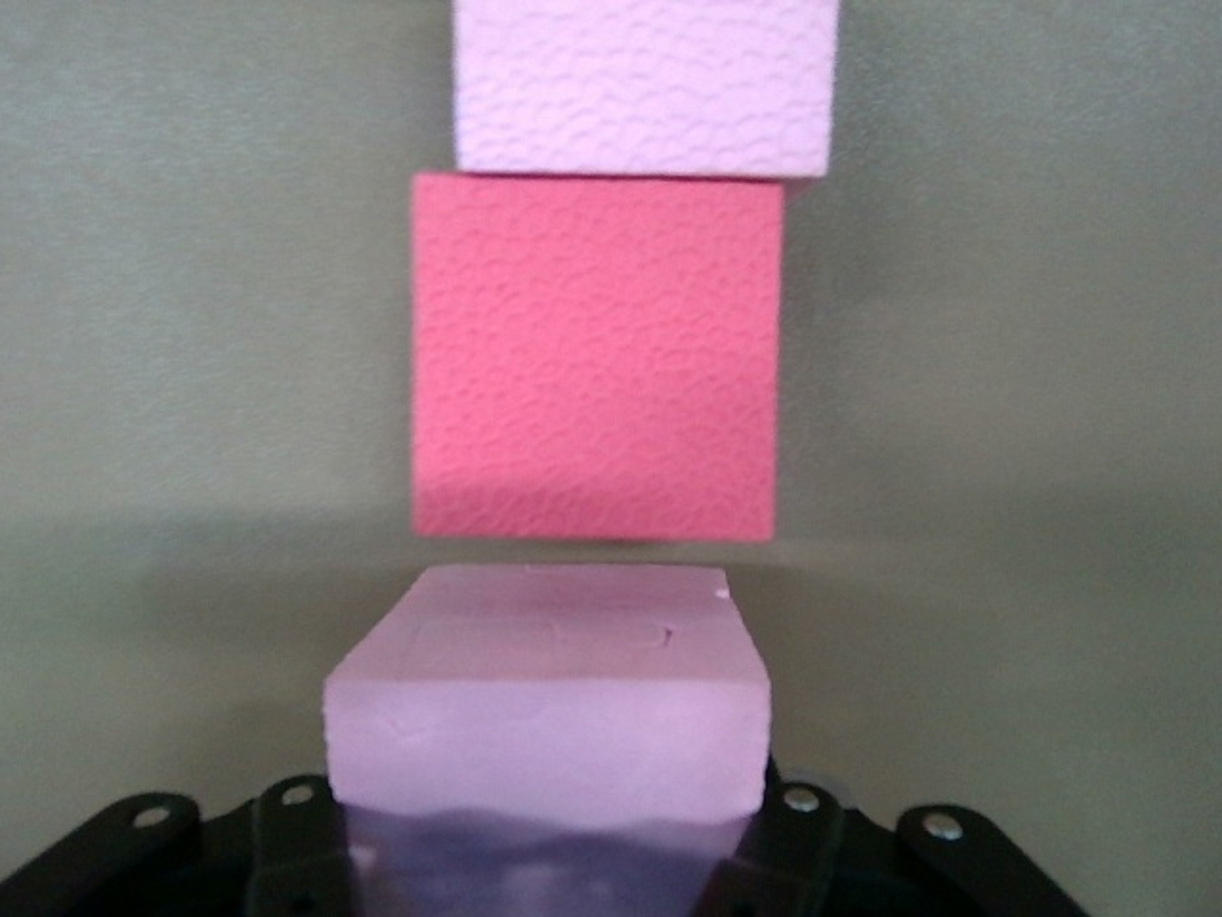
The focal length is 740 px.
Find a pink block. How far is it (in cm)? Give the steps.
Position in the image: (596, 314)
Opposite edges: (415, 355), (776, 362)
Size in pixels = √((776 - 415)² + (362 - 355)²) = 361 px
True size ≈ 5.9 cm
Distance from the camera = focal length · true size / size in pixels = 740 · 5.9 / 361 = 12.1 cm
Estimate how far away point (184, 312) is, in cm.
18.0
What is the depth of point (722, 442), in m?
0.12
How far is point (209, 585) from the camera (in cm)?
19.4
